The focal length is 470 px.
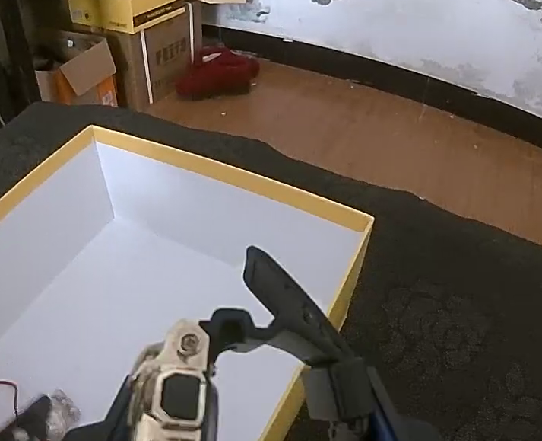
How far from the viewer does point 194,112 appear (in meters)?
1.413

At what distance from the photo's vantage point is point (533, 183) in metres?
1.266

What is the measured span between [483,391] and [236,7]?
5.241 feet

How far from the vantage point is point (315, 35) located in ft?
5.093

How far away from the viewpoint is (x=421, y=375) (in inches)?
13.00

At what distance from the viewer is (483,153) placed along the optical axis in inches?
53.16

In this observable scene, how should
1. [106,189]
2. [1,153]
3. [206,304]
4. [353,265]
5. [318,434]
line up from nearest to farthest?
[353,265]
[318,434]
[206,304]
[106,189]
[1,153]

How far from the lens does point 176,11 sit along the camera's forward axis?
1.279 m

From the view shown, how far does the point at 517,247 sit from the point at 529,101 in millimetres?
1172

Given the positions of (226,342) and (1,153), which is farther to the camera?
(1,153)

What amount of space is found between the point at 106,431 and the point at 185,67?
5.031 feet

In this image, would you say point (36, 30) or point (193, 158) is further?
point (36, 30)

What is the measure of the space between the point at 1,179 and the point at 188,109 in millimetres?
998

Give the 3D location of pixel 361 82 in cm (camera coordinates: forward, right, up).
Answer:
(158.3, 31.9, 48.9)

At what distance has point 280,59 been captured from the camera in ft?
5.457

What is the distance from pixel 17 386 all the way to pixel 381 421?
310 mm

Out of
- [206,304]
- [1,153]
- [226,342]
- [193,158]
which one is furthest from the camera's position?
[1,153]

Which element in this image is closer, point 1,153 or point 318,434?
point 318,434

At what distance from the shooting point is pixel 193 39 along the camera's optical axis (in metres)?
1.471

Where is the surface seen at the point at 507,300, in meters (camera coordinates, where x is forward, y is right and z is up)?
(0.384, 0.217, -0.068)

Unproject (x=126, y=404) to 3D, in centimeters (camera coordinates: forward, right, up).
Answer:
(9.1, -3.1, -3.9)

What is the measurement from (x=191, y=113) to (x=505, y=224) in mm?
965

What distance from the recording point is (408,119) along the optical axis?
145.1cm
